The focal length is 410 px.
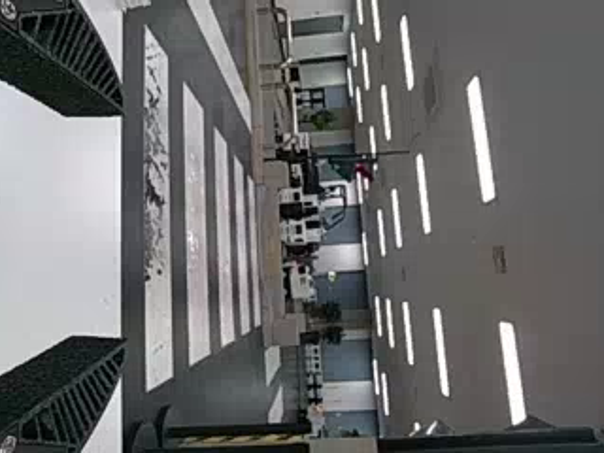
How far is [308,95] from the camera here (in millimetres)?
11859

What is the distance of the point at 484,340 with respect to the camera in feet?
14.676

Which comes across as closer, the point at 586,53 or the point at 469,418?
the point at 586,53

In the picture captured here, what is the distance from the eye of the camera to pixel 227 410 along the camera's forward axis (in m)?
3.955

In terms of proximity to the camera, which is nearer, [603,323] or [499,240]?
[603,323]

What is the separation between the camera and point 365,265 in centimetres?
1336.3

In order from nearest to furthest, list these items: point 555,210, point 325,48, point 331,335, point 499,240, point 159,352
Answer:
point 159,352 → point 555,210 → point 499,240 → point 325,48 → point 331,335

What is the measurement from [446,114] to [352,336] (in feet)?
31.704

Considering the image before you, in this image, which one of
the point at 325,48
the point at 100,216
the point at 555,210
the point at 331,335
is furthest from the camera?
the point at 331,335

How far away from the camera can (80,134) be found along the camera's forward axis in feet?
1.578

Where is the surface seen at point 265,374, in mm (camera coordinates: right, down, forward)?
(-580, 2313, 6372)

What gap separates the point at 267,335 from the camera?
6461 millimetres

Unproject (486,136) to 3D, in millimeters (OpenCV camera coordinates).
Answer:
(1785, -875, 4080)

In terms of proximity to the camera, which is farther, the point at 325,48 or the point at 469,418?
the point at 325,48

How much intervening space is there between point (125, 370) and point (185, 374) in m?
0.925

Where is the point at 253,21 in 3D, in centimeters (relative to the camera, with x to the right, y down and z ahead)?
(-84.2, -356.6, 704.7)

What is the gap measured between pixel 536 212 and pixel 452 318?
266.7cm

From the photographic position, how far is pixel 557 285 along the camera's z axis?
9.969 ft

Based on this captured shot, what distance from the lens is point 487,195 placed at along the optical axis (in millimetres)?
4074

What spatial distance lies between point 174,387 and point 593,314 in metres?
2.712

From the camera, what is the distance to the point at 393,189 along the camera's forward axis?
885.7cm

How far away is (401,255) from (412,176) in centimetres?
206.9

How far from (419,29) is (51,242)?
6.741 m
